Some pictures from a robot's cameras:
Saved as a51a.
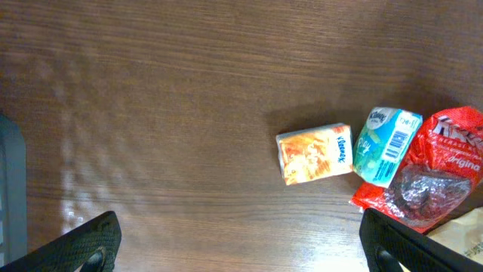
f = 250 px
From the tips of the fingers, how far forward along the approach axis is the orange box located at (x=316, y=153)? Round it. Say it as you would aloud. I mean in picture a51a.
Six inches.
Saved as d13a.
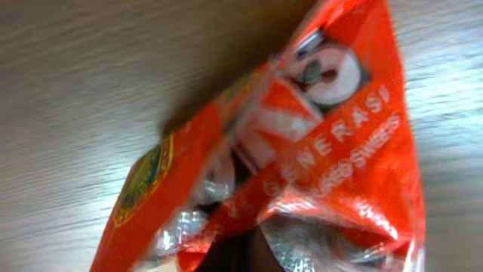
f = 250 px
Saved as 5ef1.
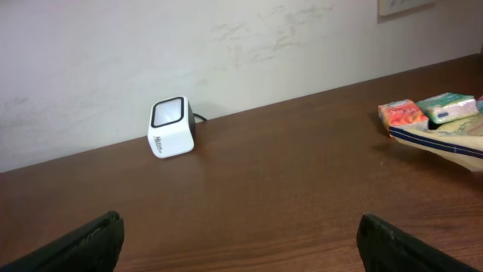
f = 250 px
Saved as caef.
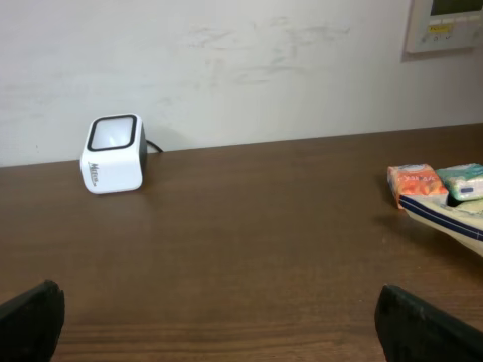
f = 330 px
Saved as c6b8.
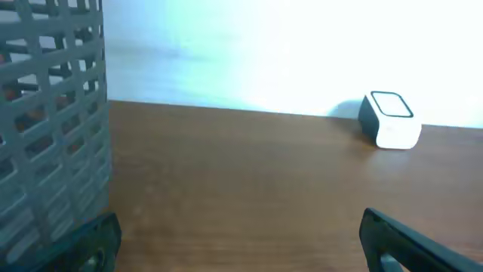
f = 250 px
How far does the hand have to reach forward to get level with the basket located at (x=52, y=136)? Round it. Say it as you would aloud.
Four inches.
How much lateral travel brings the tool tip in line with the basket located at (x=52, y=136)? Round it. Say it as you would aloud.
Six inches left.
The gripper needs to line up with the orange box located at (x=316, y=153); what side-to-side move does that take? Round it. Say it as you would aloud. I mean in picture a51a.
Three inches right.
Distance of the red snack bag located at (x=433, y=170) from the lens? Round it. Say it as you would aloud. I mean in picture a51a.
Ten inches.
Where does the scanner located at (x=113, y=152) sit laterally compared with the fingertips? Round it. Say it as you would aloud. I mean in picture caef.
Six inches left.
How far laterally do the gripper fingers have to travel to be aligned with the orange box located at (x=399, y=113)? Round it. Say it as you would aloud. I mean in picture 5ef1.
Ten inches right.
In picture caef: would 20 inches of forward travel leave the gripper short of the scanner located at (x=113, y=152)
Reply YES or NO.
NO.
